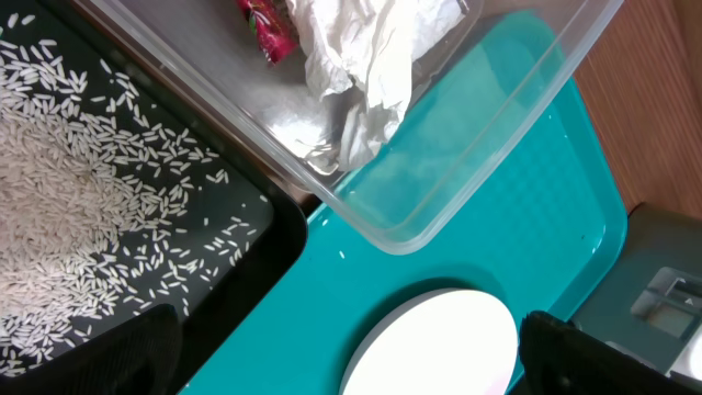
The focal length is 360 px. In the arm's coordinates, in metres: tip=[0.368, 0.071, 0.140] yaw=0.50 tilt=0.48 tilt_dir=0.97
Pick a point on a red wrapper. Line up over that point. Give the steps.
Red wrapper: pixel (269, 25)
Spot straight below the gripper: (251, 198)
Offset right in the image ≈ 0.003 m
Offset up in the image ≈ 0.092 m
Image right, in the arm's axes = (cos(yaw), sin(yaw)) = (cos(0.50), sin(0.50)) = (0.878, 0.479)
Image up, in the arm's axes = (-sin(yaw), cos(yaw)) = (-0.479, 0.878)
Move = offset right × image right + offset up × image up = 0.003 × (0.878, 0.479) + 0.092 × (-0.479, 0.878) = (-0.041, 0.082) m
Target = tip + move = (0.368, 0.071) + (-0.041, 0.082) = (0.327, 0.153) m
Length of the move = √((-0.041)² + 0.082²) = 0.092 m
Lined up before moving (within 0.02 m)? 0.092 ≥ 0.02, so no
